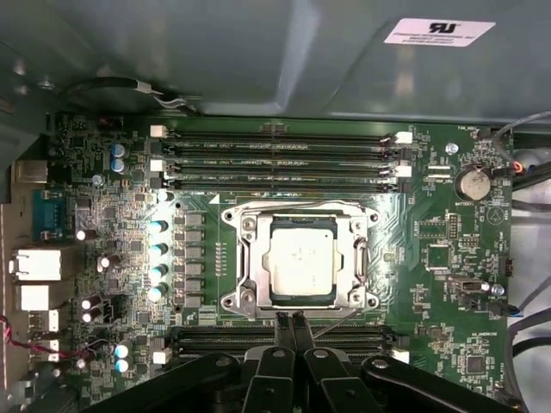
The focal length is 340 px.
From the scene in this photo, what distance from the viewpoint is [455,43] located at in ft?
0.40

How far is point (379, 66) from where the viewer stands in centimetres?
14.2

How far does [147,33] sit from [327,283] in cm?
16.8

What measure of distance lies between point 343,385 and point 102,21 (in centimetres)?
14.1

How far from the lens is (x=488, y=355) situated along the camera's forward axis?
236 mm

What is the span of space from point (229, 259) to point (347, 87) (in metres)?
0.13

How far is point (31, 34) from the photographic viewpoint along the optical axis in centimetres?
12.3

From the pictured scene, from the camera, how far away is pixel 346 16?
10.5 cm

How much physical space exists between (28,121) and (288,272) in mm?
161

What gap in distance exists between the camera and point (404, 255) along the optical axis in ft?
0.75

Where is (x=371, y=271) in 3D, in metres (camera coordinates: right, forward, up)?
(0.066, 0.229, -0.039)

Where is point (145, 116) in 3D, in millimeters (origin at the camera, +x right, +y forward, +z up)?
(-83, 218, 62)

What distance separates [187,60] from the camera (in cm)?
15.0

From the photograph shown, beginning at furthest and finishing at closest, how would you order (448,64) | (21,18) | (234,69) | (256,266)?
1. (256,266)
2. (234,69)
3. (448,64)
4. (21,18)

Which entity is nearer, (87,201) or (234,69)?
(234,69)

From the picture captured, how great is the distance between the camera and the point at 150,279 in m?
0.21

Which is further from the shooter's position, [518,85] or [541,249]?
[541,249]

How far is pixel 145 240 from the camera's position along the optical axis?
0.22 meters

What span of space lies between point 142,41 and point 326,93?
0.09 meters

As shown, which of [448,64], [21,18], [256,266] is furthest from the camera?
[256,266]

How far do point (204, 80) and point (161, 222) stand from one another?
0.09 m

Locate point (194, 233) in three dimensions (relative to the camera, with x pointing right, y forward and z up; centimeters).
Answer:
(-5.0, 21.6, -1.3)

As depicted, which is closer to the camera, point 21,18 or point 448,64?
point 21,18
